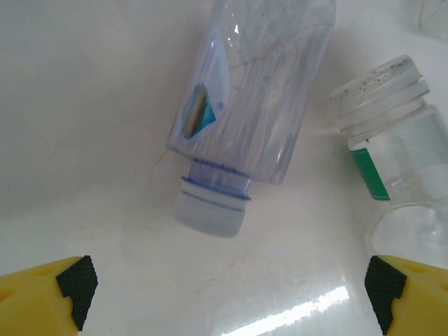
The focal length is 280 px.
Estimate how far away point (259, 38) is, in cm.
15.5
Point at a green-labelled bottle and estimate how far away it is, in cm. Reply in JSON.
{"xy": [395, 150], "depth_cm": 11.9}
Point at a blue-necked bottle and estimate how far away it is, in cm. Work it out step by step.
Pixel: (241, 119)
Endpoints: (187, 88), (300, 126)
Span in pixels = sqrt((300 - 187)^2 + (126 - 88)^2) = 119 px
Physical span ≈ 6.7 cm
Distance = focal length * physical span / span in pixels = 280 * 6.7 / 119 = 15.8 cm
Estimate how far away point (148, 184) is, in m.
0.150
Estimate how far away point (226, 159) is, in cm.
15.4
